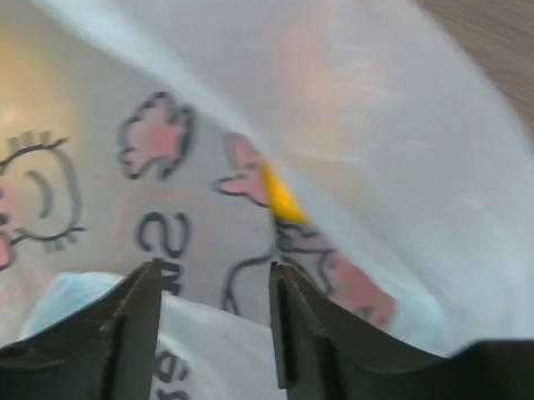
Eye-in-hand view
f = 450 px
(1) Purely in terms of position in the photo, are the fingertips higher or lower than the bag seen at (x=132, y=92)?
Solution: lower
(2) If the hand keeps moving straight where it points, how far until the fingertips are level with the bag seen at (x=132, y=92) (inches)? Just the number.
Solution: 4.7
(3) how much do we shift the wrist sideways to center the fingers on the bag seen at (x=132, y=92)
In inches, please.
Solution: 1.9 left
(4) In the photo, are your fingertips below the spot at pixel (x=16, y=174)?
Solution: yes
